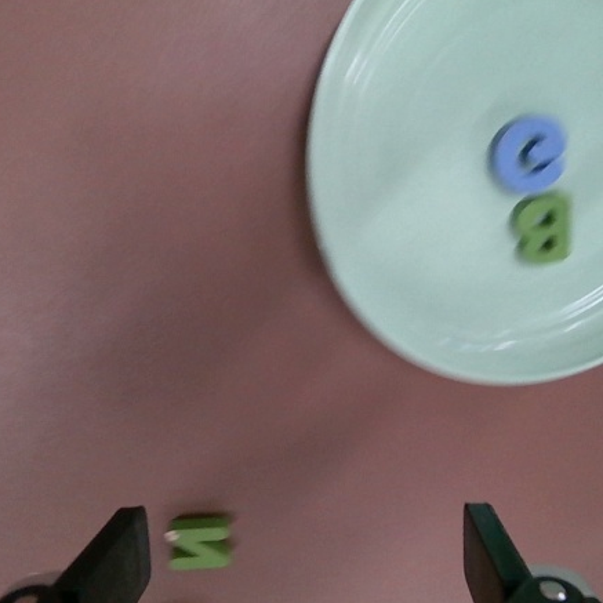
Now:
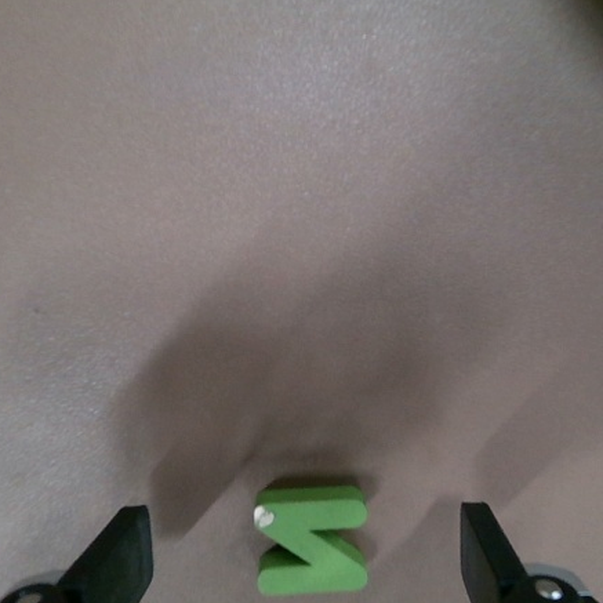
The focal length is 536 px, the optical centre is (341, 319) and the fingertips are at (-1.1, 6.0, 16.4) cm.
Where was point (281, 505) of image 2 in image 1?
[181, 530]
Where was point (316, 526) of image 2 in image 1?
[201, 539]
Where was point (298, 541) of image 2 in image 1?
[191, 546]
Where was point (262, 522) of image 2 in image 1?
[172, 538]
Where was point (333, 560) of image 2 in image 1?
[210, 554]
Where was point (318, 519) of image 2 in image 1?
[201, 536]
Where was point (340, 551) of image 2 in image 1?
[214, 549]
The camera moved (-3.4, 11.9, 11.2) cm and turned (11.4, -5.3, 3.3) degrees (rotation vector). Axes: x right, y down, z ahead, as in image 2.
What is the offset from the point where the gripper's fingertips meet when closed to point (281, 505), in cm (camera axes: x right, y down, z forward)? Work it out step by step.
Same point in image 1: (181, 530)
Lens distortion: small
Without the rotation = (181, 530) rotated by (-11.4, 5.3, -3.3) degrees = (236, 667)
Shift in y = 667 - 505 = 162 px
Pixels from centre = 667 - 319 = 348 px
Depth = (focal length · move down - pixels from centre · move ahead) / shift = (536 · 11.9 - 348 · 11.2) / 162 = (6378.4 - 3897.6) / 162 = 2480.8 / 162 = 15.3 cm
Right of the camera = (x - centre x) · depth / focal length = (281 - 341) · 15.3 / 536 = -1.7 cm
Down from the camera = (y - centre y) · depth / focal length = (505 - 319) · 15.3 / 536 = 5.3 cm
From the fingertips = (right, down, depth) - fingertips = (-1.7, 5.3, 15.3) - (-1.1, 6.0, 16.4) = (-0.6, -0.7, -1.1) cm
Is that point where the fingertips would close? yes
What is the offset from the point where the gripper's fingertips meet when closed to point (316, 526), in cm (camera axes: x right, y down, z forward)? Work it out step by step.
Same point in image 1: (201, 539)
Lens distortion: small
Without the rotation = (201, 539) rotated by (-11.4, 5.3, -3.3) degrees = (258, 678)
Shift in y = 678 - 526 = 152 px
Pixels from centre = 678 - 319 = 359 px
Depth = (focal length · move down - pixels from centre · move ahead) / shift = (536 · 11.9 - 359 · 11.2) / 152 = (6378.4 - 4020.8) / 152 = 2357.6 / 152 = 15.5 cm
Right of the camera = (x - centre x) · depth / focal length = (316 - 341) · 15.5 / 536 = -0.7 cm
Down from the camera = (y - centre y) · depth / focal length = (526 - 319) · 15.5 / 536 = 6.0 cm
From the fingertips = (right, down, depth) - fingertips = (-0.7, 6.0, 15.5) - (-1.1, 6.0, 16.4) = (0.4, 0.0, -0.9) cm
Is that point where the fingertips would close? yes
